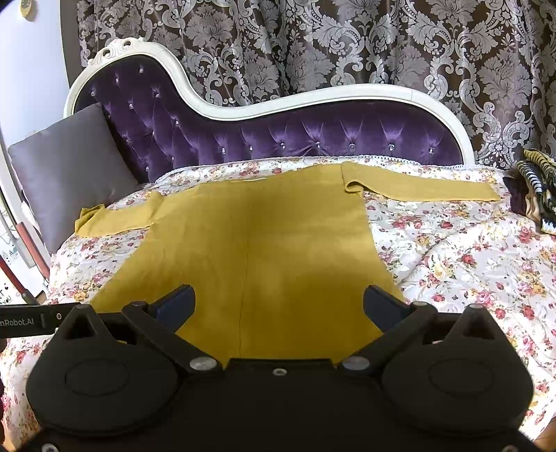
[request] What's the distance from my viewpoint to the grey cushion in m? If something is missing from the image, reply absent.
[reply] 0.528 metres
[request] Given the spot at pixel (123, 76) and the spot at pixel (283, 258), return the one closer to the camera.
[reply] the spot at pixel (283, 258)
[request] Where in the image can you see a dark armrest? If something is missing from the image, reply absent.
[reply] absent
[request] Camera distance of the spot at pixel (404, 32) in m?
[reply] 0.421 metres
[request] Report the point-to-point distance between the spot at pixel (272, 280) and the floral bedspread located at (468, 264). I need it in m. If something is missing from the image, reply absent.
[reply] 0.268 metres
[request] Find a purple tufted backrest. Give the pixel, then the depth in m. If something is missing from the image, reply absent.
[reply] (313, 135), 0.622 metres
